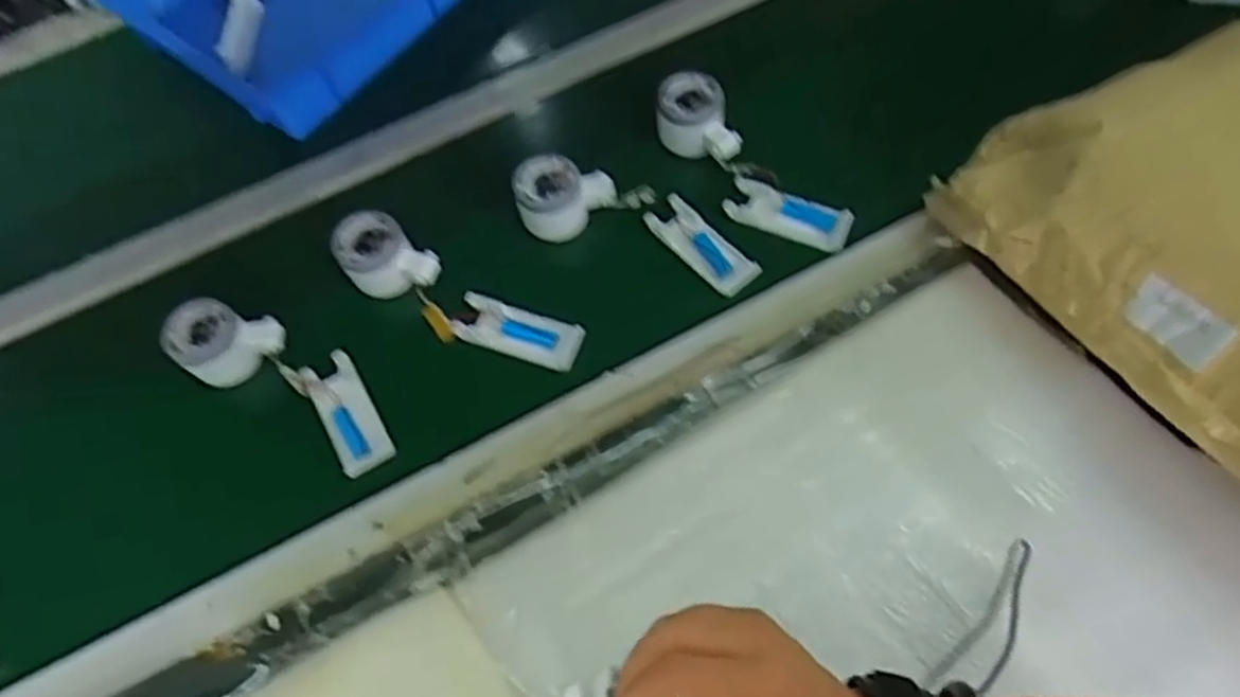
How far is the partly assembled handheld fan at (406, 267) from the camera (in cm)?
65.8
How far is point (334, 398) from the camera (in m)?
0.627
